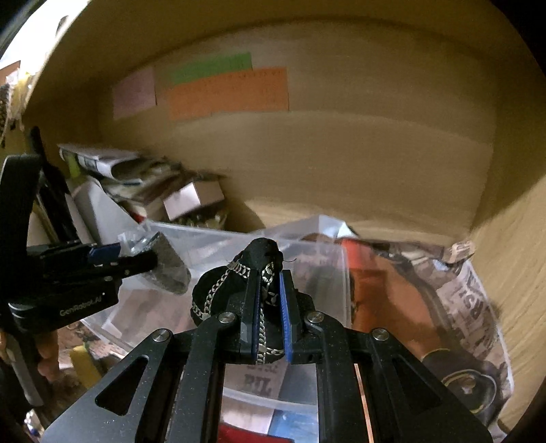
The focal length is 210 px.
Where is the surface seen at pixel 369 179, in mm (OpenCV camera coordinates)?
(141, -65, 262)

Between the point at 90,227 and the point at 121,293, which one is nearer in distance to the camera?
the point at 121,293

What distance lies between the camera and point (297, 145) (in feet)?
0.90

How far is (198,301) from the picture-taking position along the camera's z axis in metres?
0.14

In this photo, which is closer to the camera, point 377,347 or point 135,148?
point 377,347

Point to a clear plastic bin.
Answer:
(307, 248)

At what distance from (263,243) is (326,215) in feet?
0.65

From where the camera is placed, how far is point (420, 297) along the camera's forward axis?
214mm

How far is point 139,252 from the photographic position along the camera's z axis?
16.3cm

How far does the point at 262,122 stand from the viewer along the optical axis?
0.27 m

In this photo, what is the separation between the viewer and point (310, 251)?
0.724ft

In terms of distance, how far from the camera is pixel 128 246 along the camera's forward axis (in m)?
0.17

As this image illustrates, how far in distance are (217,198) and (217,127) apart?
11.3cm

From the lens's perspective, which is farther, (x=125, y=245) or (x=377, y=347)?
(x=125, y=245)

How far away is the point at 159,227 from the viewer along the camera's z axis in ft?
0.83

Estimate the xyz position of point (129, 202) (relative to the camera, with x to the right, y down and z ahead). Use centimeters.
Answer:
(-22.1, -3.8, 28.3)

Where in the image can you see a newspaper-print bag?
[460, 306]

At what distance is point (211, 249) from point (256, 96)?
22.2 centimetres

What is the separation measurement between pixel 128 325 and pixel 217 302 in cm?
17.6
